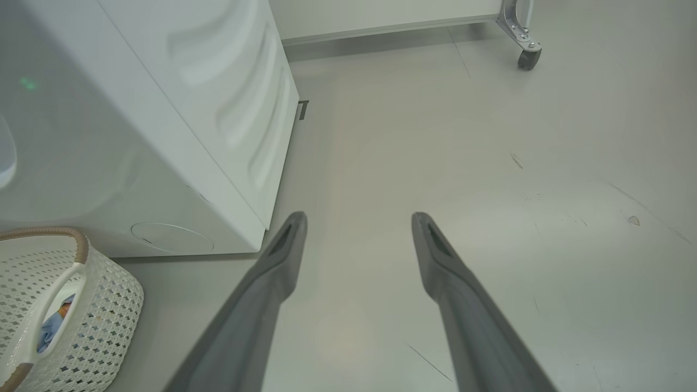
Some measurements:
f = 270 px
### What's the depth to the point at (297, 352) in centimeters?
Around 38.1cm.

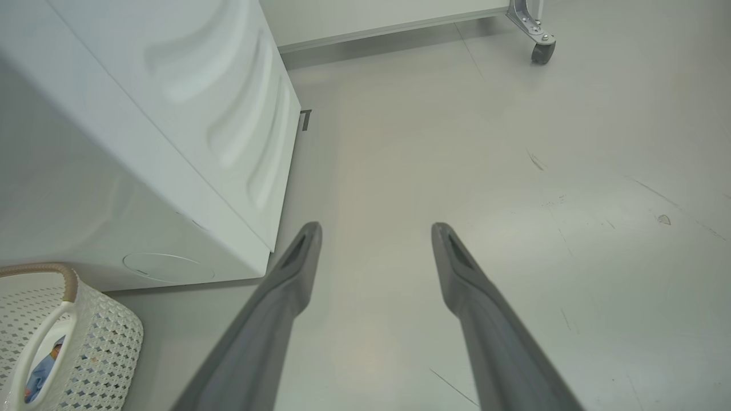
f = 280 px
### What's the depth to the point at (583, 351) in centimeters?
Around 33.1cm.

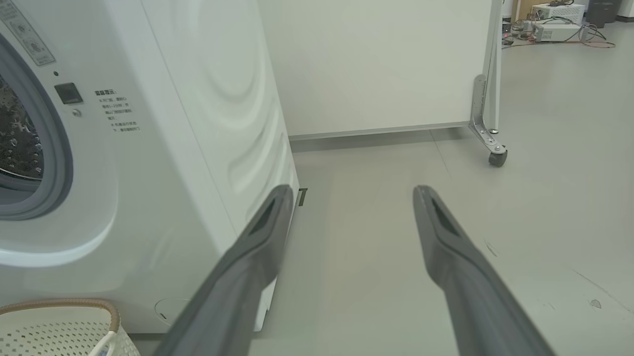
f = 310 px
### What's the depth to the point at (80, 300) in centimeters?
Around 52.3cm.

